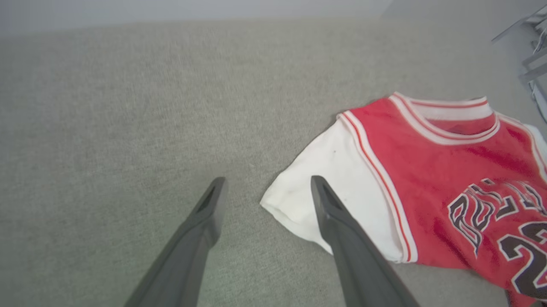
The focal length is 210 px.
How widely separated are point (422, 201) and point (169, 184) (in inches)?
9.51

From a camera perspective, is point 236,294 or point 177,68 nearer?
point 236,294

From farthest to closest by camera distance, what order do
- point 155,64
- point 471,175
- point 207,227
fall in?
point 471,175
point 155,64
point 207,227

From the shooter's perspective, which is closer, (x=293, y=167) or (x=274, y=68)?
(x=293, y=167)

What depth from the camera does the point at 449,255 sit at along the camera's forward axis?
0.20 meters

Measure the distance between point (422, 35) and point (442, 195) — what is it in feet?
1.01

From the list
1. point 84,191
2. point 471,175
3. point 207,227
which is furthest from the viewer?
point 471,175

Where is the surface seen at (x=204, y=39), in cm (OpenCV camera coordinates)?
(-8.0, -14.5, 24.2)

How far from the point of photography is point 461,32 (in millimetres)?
414

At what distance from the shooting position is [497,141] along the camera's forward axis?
0.25 m

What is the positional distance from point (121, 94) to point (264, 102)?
0.14 metres

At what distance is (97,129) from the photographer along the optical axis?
17.6cm

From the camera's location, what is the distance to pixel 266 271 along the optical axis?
0.561 ft

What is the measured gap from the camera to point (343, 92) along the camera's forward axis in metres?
0.25

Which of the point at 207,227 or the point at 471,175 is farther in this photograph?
the point at 471,175

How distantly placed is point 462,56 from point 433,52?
81mm

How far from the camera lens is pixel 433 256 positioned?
19.9 cm

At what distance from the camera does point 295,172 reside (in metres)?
0.20

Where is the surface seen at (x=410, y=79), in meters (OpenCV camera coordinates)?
(0.196, -0.119, 0.293)

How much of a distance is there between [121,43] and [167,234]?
0.21 meters

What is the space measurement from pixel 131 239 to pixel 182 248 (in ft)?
0.40

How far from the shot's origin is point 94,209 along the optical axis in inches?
6.16

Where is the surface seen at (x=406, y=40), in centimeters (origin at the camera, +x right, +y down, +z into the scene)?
(21.9, -20.2, 33.6)
